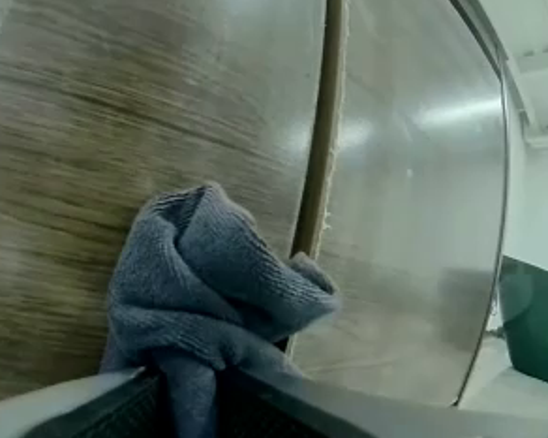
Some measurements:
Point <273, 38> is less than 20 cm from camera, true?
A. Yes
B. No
A. Yes
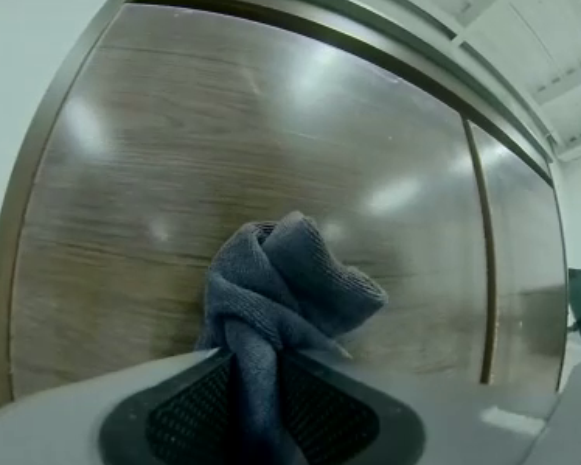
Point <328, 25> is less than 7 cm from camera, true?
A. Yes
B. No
B. No
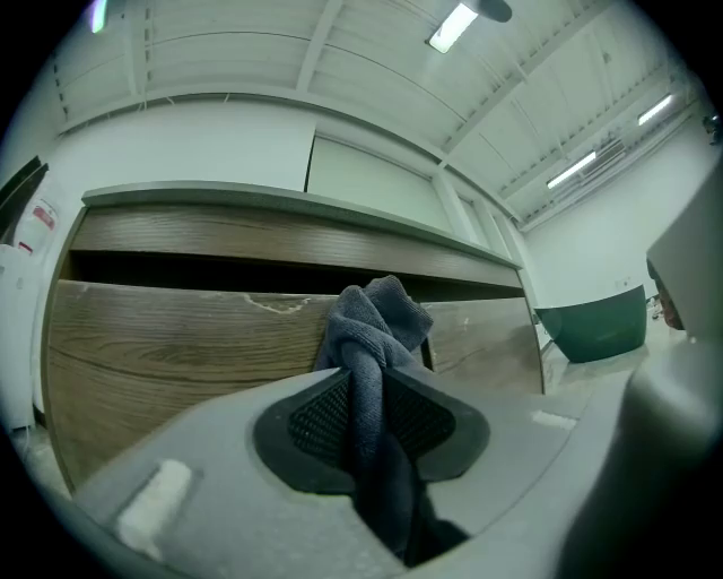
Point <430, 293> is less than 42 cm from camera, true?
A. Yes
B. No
A. Yes
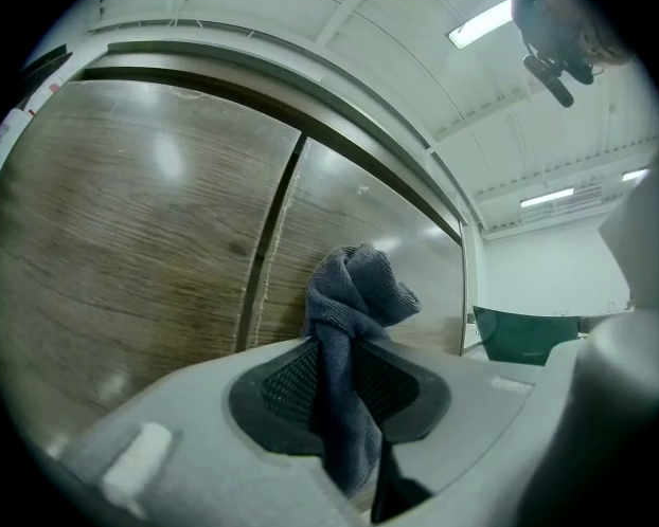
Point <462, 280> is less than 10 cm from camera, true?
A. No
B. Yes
A. No
